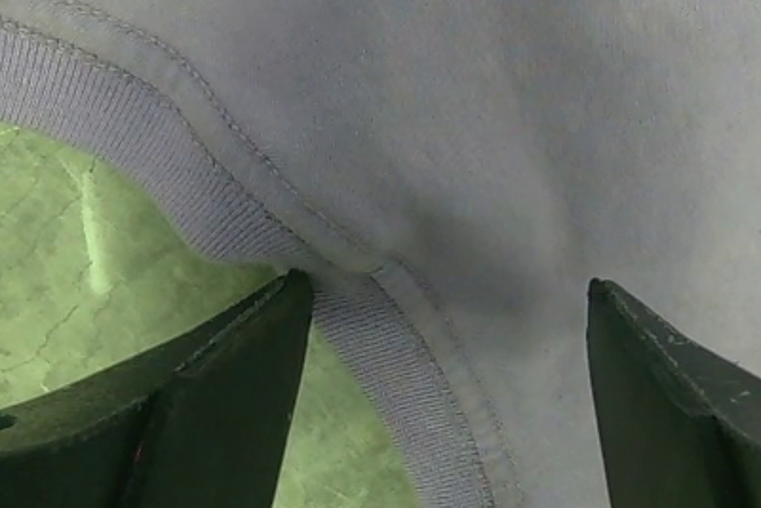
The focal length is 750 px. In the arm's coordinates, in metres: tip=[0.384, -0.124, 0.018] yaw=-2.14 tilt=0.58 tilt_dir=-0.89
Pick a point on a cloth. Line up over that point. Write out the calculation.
Cloth: at (465, 33)
Spot straight below the gripper: (437, 277)
Error right in the picture ≈ 0.006 m
Error up in the picture ≈ 0.050 m
Picture right, in the arm's axes = (cos(yaw), sin(yaw)) = (cos(-2.14), sin(-2.14)) = (-0.539, -0.842)
Picture up, in the arm's axes = (-sin(yaw), cos(yaw)) = (0.842, -0.539)
Move = error right · picture right + error up · picture up = 0.006 · (-0.539, -0.842) + 0.050 · (0.842, -0.539) = (0.039, -0.032) m
New position = tip + move = (0.384, -0.124) + (0.039, -0.032) = (0.423, -0.156) m
Length of the move = √(0.039² + (-0.032)²) = 0.050 m
Lined up before the move (within 0.02 m)? 0.050 ≥ 0.02, so no
